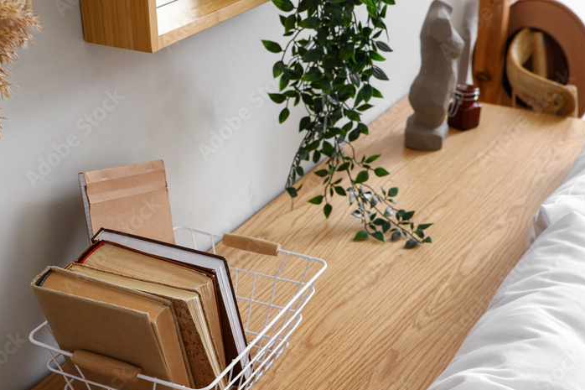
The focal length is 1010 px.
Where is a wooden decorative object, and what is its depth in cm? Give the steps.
Location: (537, 81)
Edges: (512, 40), (562, 116)
Apparent size = √((562 - 512)² + (116 - 40)²) = 91 px
Physical size ≈ 19.3 cm
Depth = focal length × physical size / apparent size = 1010 × 19.3 / 91 = 214.2 cm
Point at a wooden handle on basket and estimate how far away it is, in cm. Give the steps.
Location: (106, 366)
Edges: (72, 356), (138, 375)
Apparent size = √((138 - 72)² + (375 - 356)²) = 69 px
Physical size ≈ 7.5 cm
Depth = focal length × physical size / apparent size = 1010 × 7.5 / 69 = 109.8 cm
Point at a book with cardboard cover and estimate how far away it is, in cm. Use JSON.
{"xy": [121, 342], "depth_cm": 108.3}
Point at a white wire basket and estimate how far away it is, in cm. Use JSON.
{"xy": [265, 345], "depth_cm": 130.3}
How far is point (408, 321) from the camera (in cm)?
138.4
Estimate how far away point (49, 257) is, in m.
1.25
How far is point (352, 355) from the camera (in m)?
1.31
